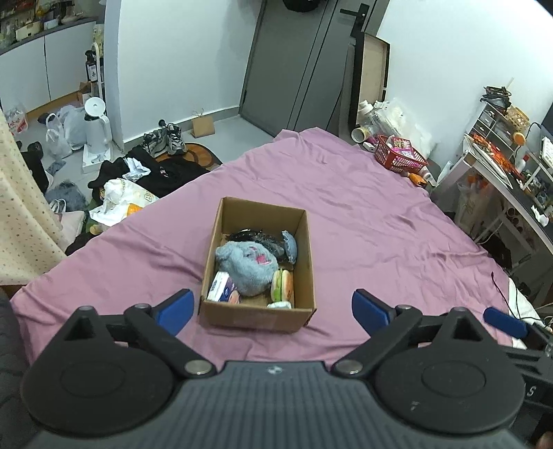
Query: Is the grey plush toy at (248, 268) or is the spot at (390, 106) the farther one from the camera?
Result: the spot at (390, 106)
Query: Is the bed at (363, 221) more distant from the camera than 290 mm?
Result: yes
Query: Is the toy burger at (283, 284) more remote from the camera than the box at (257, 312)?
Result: yes
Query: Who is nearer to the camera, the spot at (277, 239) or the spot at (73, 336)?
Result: the spot at (73, 336)
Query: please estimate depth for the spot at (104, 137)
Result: 1058 mm
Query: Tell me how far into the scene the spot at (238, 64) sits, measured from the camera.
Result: 1412 mm
